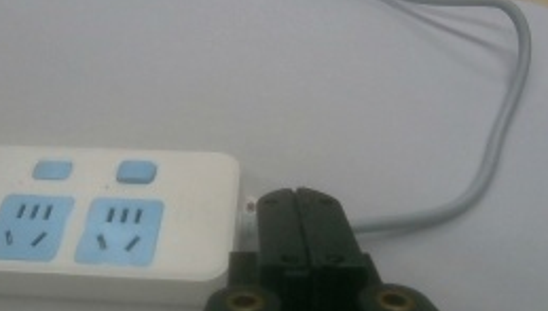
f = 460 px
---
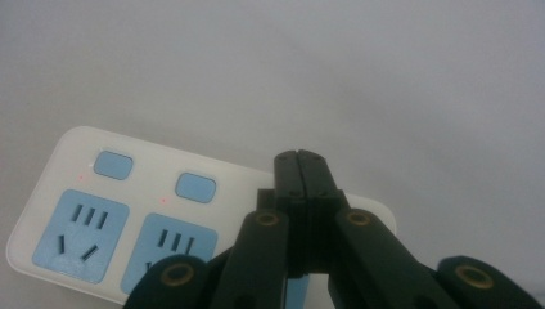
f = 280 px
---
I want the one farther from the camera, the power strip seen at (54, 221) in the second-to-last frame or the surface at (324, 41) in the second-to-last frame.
the surface at (324, 41) in the second-to-last frame
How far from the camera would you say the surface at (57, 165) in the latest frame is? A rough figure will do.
~5 inches
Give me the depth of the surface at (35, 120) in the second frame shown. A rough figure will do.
~7 inches
